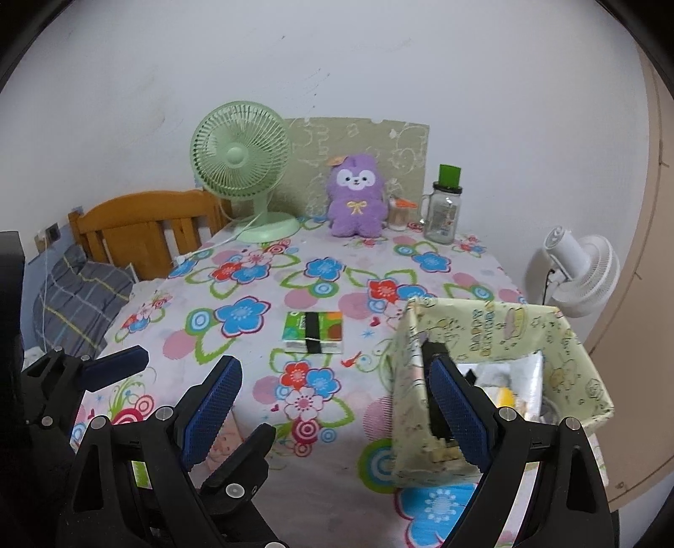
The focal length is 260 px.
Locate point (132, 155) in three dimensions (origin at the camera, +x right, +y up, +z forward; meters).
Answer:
(-0.716, 0.473, 0.613)

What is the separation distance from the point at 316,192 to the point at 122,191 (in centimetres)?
76.8

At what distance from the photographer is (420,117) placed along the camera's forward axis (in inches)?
21.22

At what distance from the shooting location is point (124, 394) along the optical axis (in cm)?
22.9

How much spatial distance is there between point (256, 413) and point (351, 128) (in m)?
0.65

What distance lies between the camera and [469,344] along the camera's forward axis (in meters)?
0.25

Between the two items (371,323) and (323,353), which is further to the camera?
(371,323)

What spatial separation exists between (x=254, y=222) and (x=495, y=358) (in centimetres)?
57.5

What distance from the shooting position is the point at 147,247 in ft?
2.57

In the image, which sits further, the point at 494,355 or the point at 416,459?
the point at 494,355

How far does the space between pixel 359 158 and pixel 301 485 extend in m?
0.66

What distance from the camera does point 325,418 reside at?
9.35 inches

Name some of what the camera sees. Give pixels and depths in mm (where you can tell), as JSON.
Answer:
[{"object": "paper-wrapped box", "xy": [497, 320], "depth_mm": 235}, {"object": "green tissue pack", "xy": [314, 332], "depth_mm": 307}, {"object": "white fan", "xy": [577, 269]}, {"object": "purple plush toy", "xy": [356, 200], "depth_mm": 566}]

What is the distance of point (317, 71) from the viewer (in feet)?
1.61

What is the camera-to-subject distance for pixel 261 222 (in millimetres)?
609

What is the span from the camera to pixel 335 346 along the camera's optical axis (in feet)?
0.99

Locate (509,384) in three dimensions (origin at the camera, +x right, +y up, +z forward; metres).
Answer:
(0.174, -0.095, 0.204)

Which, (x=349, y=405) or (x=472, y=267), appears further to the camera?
(x=472, y=267)
